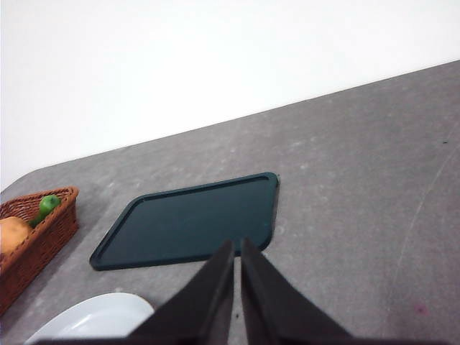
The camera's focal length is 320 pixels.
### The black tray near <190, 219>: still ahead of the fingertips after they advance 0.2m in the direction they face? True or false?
True.

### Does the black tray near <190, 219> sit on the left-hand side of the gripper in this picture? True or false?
True.

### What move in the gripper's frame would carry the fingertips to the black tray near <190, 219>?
0.065m left, 0.162m down and 0.306m forward.

